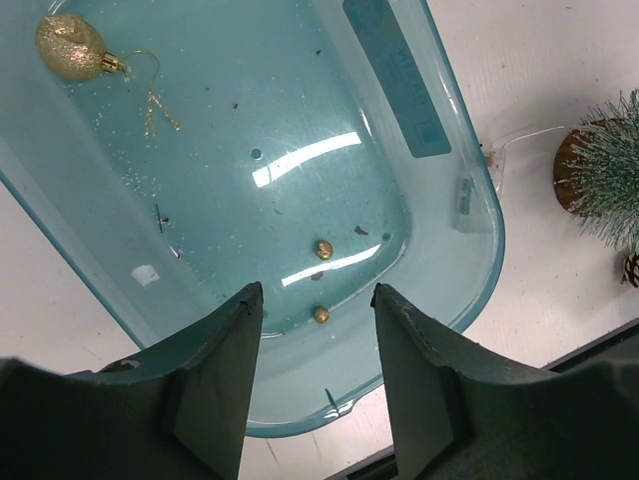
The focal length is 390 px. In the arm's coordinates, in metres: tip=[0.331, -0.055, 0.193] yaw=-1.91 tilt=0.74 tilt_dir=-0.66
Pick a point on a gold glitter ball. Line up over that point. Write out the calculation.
Gold glitter ball: pixel (70, 45)
Going straight down, the gripper lands at: (259, 226)
Gap right in the picture ≈ -0.115 m
Gap up in the picture ≈ 0.121 m
Picture right, in the arm's axes = (cos(yaw), sin(yaw)) = (cos(-1.91), sin(-1.91)) = (-0.333, -0.943)
Picture up, in the arm's axes = (-sin(yaw), cos(yaw)) = (0.943, -0.333)
Move = gap right × picture right + gap up × picture up = -0.115 × (-0.333, -0.943) + 0.121 × (0.943, -0.333) = (0.152, 0.068) m
New position = tip + move = (0.331, -0.055) + (0.152, 0.068) = (0.483, 0.013) m
Distance to move = √(0.152² + 0.068²) = 0.167 m
Lined up to begin with (within 0.02 m)? 0.167 ≥ 0.02, so no
